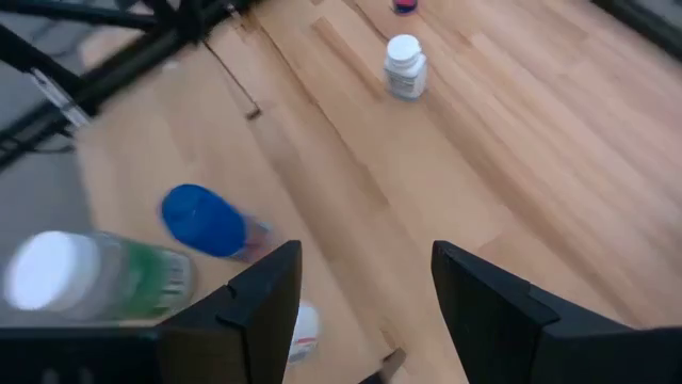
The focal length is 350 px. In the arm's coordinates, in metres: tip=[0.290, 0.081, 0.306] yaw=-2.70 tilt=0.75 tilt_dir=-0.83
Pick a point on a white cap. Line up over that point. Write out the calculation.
White cap: pixel (53, 268)
Where the gripper would land: (422, 302)
Gap right in the image ~ -0.210 m
Gap up in the image ~ 0.011 m
Image right, in the arm's axes = (cos(yaw), sin(yaw)) = (cos(-2.70), sin(-2.70)) = (-0.904, -0.427)
Image up, in the arm's axes = (-sin(yaw), cos(yaw)) = (0.427, -0.904)
Move = gap right * image right + gap up * image up = -0.210 * (-0.904, -0.427) + 0.011 * (0.427, -0.904) = (0.195, 0.080) m
Target = tip + move = (0.290, 0.081) + (0.195, 0.080) = (0.485, 0.161) m
Length of the move = sqrt(0.195**2 + 0.080**2) = 0.211 m
Lined up already (within 0.02 m)? 0.211 >= 0.02, so no
